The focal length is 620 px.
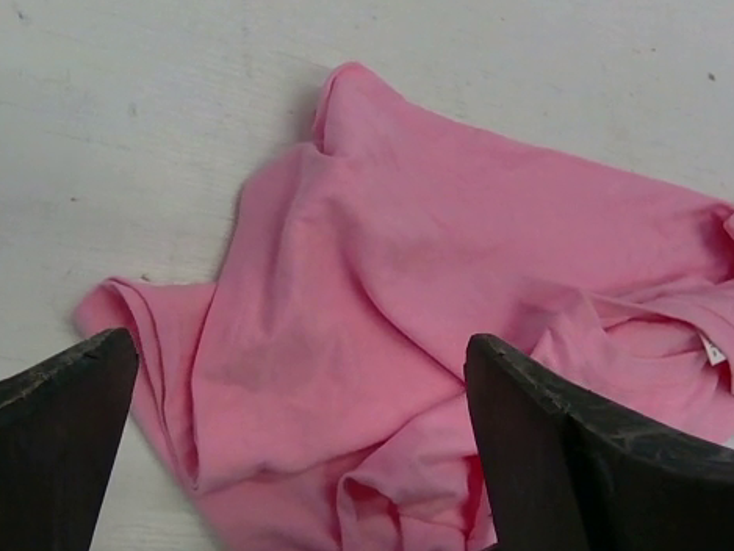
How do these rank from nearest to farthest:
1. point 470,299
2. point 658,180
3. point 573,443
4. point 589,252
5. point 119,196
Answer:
point 573,443, point 119,196, point 470,299, point 589,252, point 658,180

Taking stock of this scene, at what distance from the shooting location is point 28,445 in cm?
9.5

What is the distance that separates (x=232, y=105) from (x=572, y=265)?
0.712ft

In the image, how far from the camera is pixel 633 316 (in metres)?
0.380

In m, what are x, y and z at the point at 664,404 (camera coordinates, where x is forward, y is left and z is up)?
(0.384, -0.179, -0.078)

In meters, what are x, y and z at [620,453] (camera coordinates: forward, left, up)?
(0.079, -0.031, -0.022)

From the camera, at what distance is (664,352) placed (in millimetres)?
389

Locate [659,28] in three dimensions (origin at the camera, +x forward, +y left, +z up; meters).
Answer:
(0.448, -0.206, 0.174)

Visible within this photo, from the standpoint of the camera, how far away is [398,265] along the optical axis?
1.070 ft

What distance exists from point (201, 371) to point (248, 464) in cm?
4.8

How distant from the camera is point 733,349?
38.8cm

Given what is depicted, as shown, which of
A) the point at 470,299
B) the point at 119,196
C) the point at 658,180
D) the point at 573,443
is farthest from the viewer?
the point at 658,180

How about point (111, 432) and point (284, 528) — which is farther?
point (284, 528)

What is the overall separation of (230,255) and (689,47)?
37.4 cm

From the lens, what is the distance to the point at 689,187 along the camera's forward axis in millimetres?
433

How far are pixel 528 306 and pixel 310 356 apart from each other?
13.3 centimetres

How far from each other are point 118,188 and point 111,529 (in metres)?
0.151

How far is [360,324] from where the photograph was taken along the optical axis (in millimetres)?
313

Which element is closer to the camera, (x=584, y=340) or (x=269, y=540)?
(x=269, y=540)

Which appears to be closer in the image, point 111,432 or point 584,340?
point 111,432

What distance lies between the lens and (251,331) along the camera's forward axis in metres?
0.289

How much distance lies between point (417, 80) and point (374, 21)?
4.1 cm

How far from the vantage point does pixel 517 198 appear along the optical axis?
36.9cm
